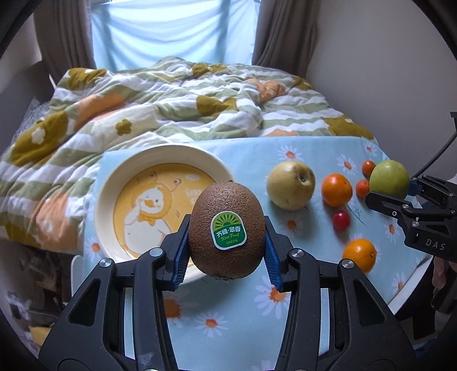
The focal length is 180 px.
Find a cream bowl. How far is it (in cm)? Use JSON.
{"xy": [189, 155], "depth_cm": 26.1}
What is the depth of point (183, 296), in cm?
16.6
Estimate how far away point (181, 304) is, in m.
0.159
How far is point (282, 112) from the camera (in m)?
0.754
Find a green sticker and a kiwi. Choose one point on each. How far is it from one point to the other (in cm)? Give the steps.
Green sticker: pixel (227, 227), depth: about 8.9 cm
Kiwi: pixel (224, 252), depth: about 8.4 cm
Gap across the image: about 1.3 cm
Depth gap = 8.9 - 8.4 = 0.5 cm
Distance = sqrt(gap across the image^2 + depth gap^2) = sqrt(1.3^2 + 0.5^2) = 1.4 cm
